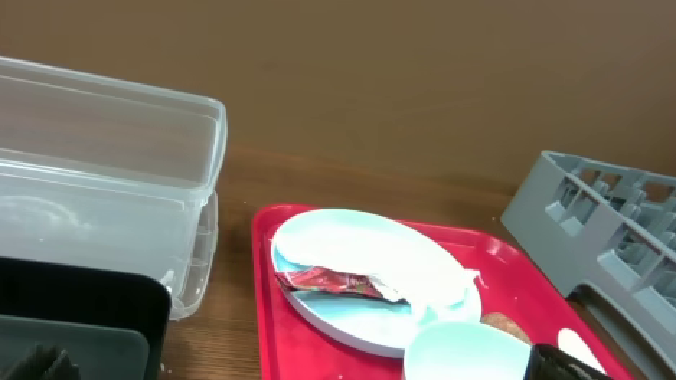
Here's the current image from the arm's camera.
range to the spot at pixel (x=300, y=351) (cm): 32.4
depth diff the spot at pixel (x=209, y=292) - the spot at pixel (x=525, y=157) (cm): -34.3
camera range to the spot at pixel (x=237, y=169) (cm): 54.7
